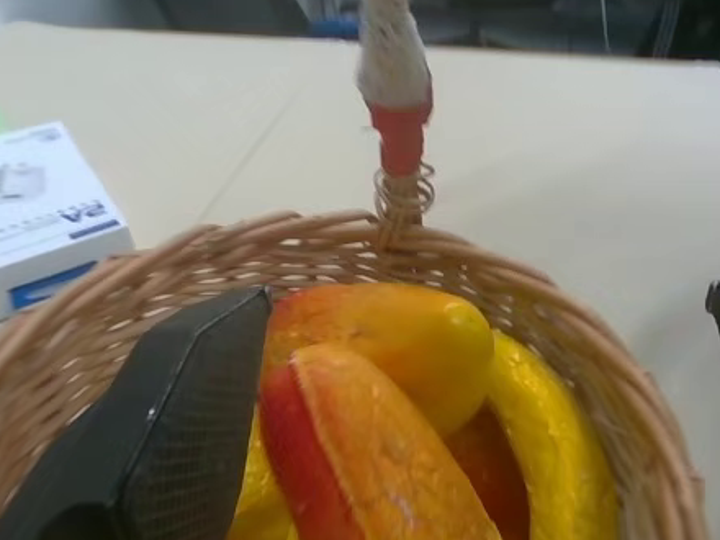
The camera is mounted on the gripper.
(1) depth of pixel <341, 319>
Tell me briefly.
Solution: Around 20.1 cm.
(2) Let me check the distance from pixel <337, 449> to pixel <341, 319>. Tell me briefly.
Solution: Straight line: 6.2 cm.
(3) is pixel <151, 455> more distant from the lens than pixel <660, 472>
Solution: nope
(4) Estimate how far pixel <596, 517> lies from pixel <660, 472> in the physical scene. Tell me briefly.
Solution: The distance is about 2.4 cm.
